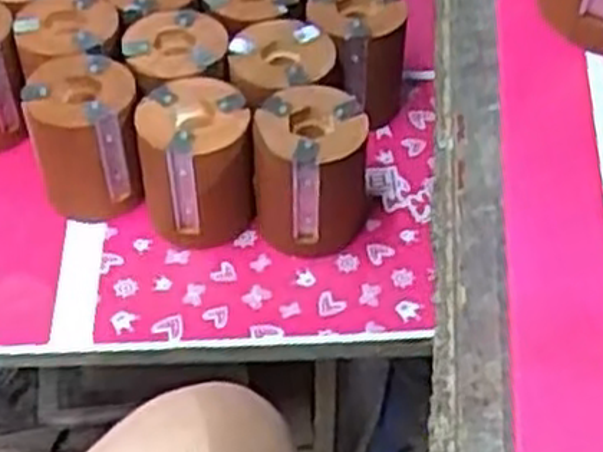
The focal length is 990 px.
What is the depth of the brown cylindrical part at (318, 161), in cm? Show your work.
Edge pixels: (311, 86), (311, 258)
True span ~ 12.5 cm
Apparent span = 258 - 86 = 172 px
Depth = focal length * true span / apparent span = 990 * 12.5 / 172 = 71.9 cm
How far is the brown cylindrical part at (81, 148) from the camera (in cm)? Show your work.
Edge pixels: (81, 54), (81, 222)
True span ~ 12.6 cm
Apparent span = 222 - 54 = 168 px
Depth = focal length * true span / apparent span = 990 * 12.6 / 168 = 74.2 cm
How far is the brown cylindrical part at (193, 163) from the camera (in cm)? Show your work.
Edge pixels: (193, 77), (193, 249)
True span ~ 12.6 cm
Apparent span = 249 - 77 = 172 px
Depth = focal length * true span / apparent span = 990 * 12.6 / 172 = 72.5 cm
